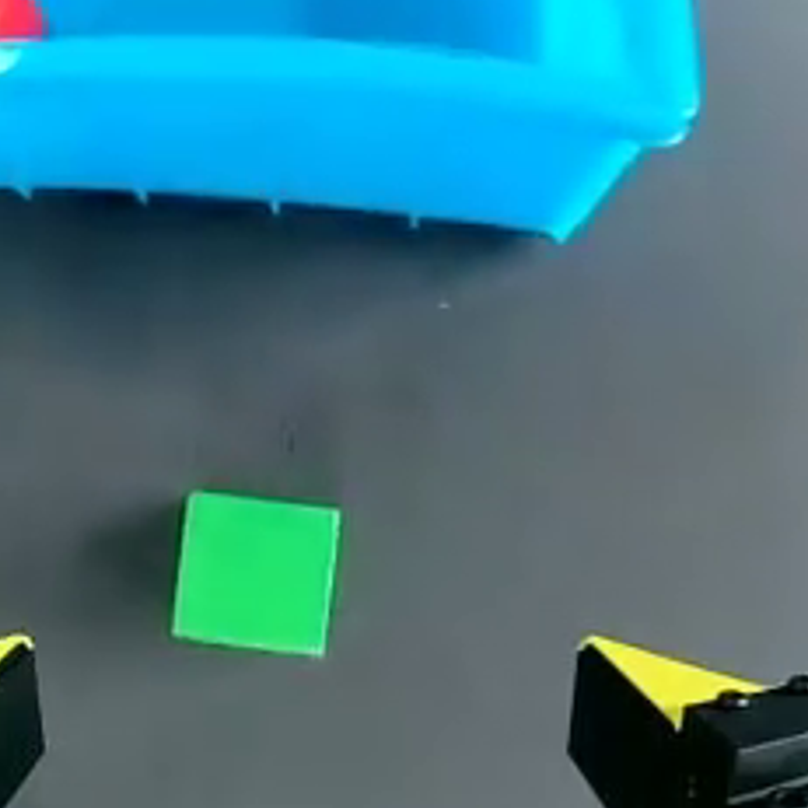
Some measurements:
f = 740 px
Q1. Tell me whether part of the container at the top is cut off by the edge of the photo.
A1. Yes, it's partly cut off.

Q2. Does the green cube near (253, 568) fit in 60 millimetres of space side to side? (Y/N)
A2. Y

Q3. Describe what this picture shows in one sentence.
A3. A green block sits on a dark grey surface between the black and yellow jaws of a gripper, with part of a blue plastic bin at the top.

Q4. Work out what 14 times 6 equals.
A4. It equals 84.

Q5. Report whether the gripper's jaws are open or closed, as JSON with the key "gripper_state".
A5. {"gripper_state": "open"}

